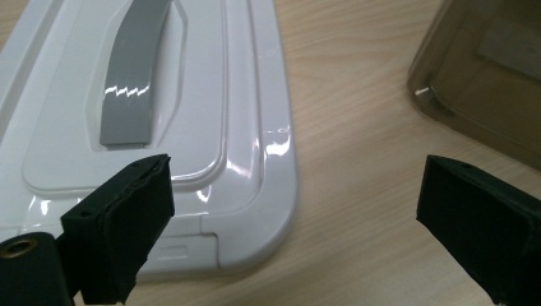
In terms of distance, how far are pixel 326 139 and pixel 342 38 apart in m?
0.086

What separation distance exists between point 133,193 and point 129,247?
0.044ft

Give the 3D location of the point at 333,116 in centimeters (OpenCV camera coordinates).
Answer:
(3.9, -2.2, 16.7)

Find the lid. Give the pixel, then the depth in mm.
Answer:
(192, 115), 156 mm

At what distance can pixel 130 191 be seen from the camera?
69 millimetres

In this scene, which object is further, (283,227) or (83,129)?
(83,129)

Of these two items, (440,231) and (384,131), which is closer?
(440,231)

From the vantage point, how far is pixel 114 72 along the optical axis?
0.149 meters

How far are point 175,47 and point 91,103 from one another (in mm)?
60

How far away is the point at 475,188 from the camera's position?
0.071m

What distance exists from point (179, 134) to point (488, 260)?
13.6cm

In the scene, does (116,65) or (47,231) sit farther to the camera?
(116,65)

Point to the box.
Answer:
(485, 70)

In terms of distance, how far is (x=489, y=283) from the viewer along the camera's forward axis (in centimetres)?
6.8

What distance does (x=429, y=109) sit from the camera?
0.560ft

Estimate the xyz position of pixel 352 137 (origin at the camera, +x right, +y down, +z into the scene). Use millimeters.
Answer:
(49, -9, 160)

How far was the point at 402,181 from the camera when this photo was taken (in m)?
0.148

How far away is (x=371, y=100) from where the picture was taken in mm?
173

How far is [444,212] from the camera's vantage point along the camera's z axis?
0.267 ft
